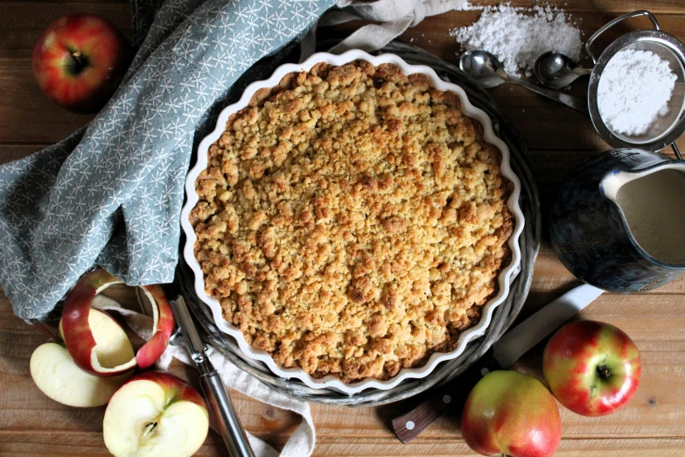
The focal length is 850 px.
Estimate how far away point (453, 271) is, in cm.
66.4
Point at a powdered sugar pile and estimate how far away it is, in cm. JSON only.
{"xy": [521, 35], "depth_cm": 73.1}
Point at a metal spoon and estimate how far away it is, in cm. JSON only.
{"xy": [499, 76], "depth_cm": 72.6}
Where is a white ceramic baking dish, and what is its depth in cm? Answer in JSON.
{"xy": [331, 378], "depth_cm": 66.3}
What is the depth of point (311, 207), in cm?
66.0
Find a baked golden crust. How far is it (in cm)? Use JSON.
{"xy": [351, 221], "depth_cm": 66.2}
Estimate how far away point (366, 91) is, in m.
0.678
